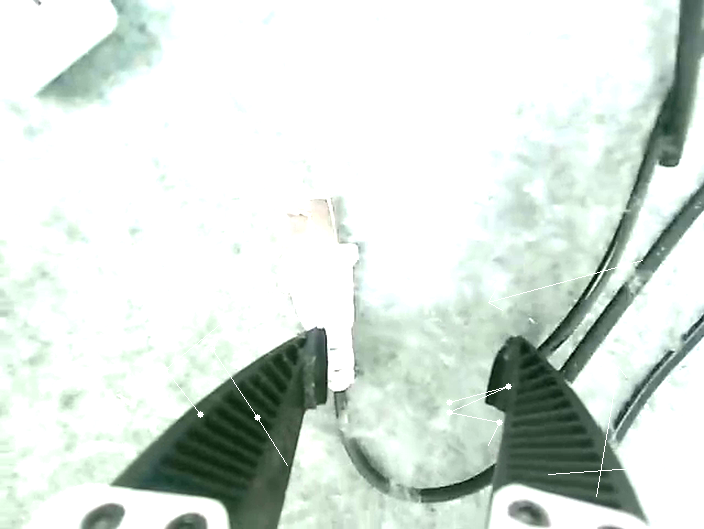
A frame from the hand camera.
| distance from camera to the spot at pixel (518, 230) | 15.5 centimetres. |
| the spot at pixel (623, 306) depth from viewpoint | 17.3 centimetres. |
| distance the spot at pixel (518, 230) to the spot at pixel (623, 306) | 5.2 centimetres. |
